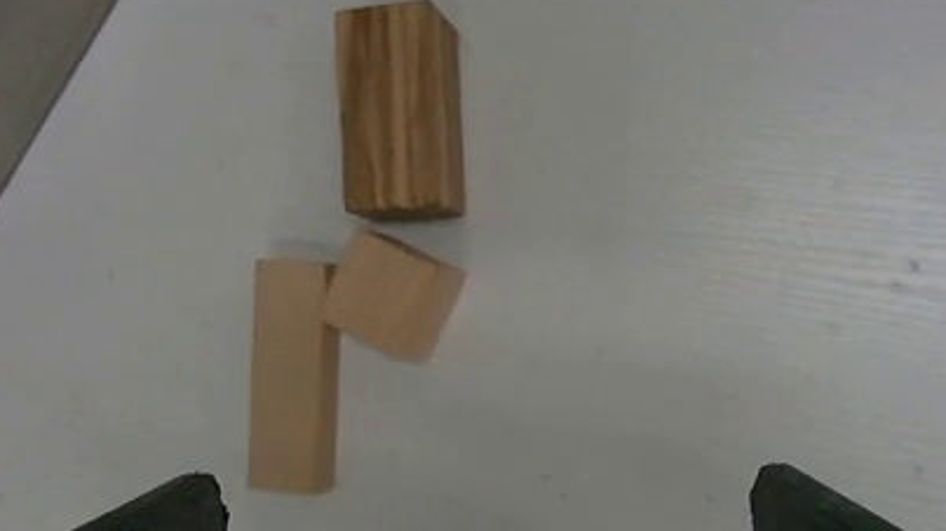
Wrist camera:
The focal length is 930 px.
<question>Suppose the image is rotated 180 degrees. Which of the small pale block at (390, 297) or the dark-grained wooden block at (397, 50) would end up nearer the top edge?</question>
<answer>The small pale block.</answer>
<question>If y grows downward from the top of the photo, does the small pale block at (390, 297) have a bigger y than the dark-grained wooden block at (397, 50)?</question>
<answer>Yes.</answer>
